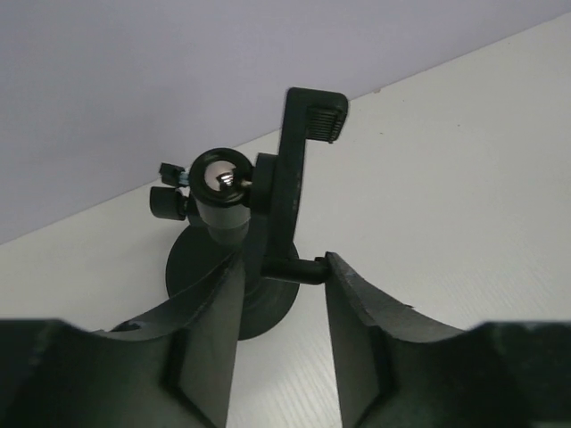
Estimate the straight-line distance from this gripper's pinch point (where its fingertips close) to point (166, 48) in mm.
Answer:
156

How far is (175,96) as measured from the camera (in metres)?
0.251

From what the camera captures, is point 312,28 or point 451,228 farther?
point 451,228

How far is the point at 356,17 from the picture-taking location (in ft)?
0.910

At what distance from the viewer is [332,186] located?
343mm

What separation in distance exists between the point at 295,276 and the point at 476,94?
15.35 inches

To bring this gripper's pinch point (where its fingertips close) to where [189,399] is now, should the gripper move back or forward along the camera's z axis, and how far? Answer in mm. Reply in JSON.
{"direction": "back", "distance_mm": 83}

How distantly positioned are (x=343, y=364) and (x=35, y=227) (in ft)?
0.998

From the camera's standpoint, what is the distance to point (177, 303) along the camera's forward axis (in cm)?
9.0

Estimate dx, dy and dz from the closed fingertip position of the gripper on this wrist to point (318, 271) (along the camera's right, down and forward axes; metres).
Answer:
(0.013, 0.003, -0.016)

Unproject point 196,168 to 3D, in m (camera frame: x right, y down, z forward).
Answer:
(-0.042, -0.023, 0.162)

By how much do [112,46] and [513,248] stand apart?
1.217 ft

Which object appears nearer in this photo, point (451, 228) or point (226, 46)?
point (226, 46)

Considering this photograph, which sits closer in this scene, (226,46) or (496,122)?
(226,46)

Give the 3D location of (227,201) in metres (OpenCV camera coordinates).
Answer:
(-0.027, -0.008, 0.156)

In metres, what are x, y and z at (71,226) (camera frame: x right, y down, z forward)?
(-0.188, 0.006, 0.302)

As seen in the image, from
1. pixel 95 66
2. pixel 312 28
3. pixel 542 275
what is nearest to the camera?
pixel 95 66

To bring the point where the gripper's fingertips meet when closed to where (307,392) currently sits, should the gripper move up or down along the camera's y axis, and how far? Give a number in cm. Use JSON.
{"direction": "down", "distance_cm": 11.9}

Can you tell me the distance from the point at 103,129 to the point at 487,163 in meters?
0.367

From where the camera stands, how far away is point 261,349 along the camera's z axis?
0.923ft

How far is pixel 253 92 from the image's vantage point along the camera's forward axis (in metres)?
0.292

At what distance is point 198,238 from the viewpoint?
30.3 centimetres

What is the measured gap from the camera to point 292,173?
14.1 centimetres

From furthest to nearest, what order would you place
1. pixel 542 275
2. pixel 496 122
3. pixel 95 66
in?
pixel 496 122
pixel 542 275
pixel 95 66

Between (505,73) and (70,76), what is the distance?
18.31 inches

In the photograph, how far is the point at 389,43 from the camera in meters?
0.331

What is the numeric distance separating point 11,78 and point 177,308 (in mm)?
179
